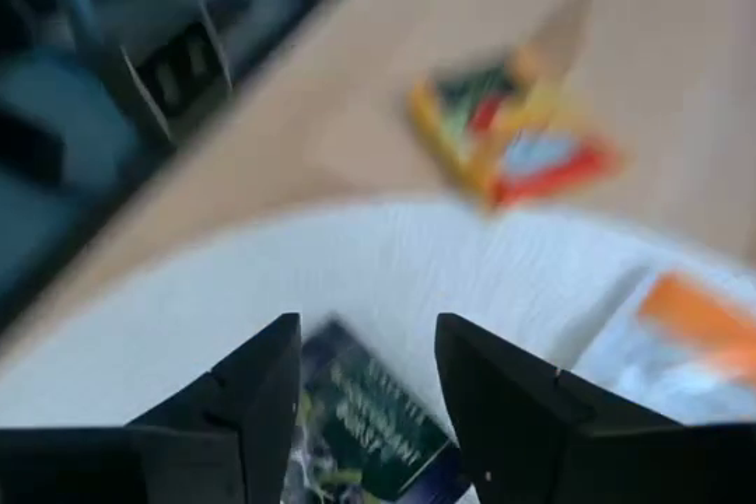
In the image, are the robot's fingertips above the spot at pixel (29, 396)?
yes

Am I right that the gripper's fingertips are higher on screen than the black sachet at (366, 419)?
yes

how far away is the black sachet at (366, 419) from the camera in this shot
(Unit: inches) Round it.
~6 in

